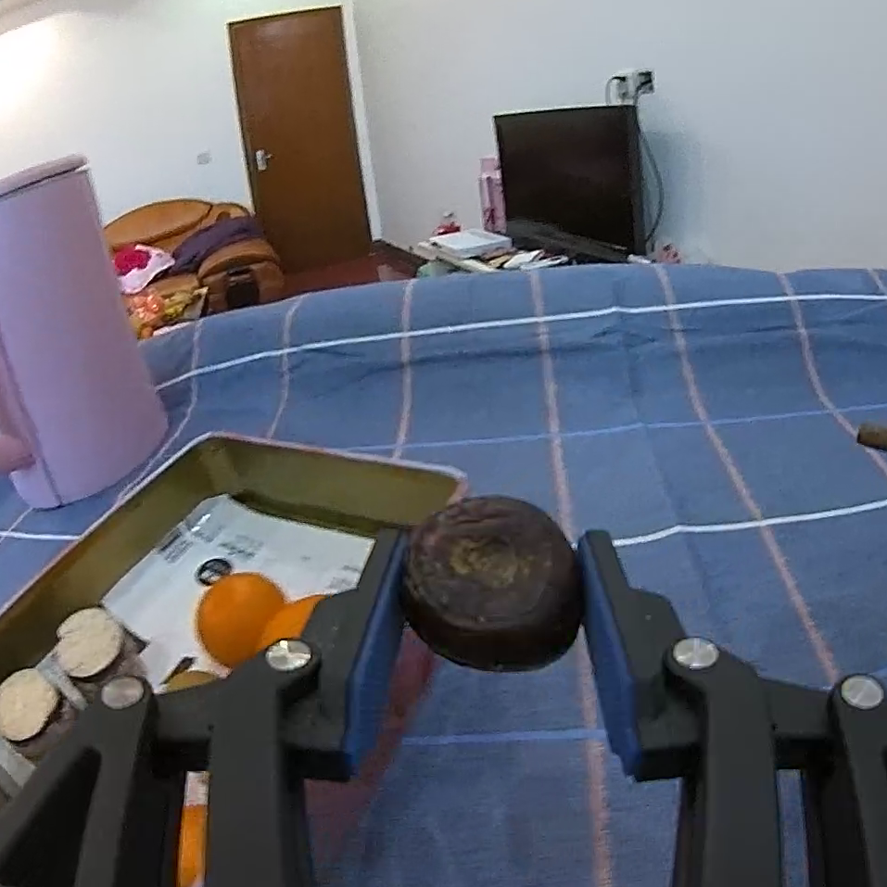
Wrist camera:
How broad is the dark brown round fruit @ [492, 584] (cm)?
around 3.4 cm
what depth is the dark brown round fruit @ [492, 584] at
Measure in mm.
around 100 mm
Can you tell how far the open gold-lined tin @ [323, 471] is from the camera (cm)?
around 24.2 cm
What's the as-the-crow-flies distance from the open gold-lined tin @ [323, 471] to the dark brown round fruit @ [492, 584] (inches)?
around 6.3 in
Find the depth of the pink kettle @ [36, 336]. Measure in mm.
around 261 mm
